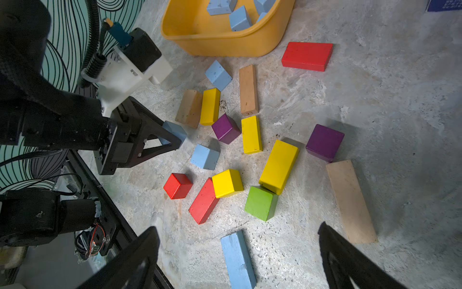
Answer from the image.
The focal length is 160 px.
At full length, the red wooden block at (305, 55) measures close to 6.0 cm.
The real-world distance between the yellow tub at (195, 29) and the long blue brick at (241, 274) is approximately 42.8 cm.
Width-wise, the blue cube at (217, 74) comes in at 4.0 cm.
Seen from the camera, the red wooden block at (305, 55) lies at a depth of 22.5 cm.
The depth of the long blue brick at (241, 274) is 20.2 cm.
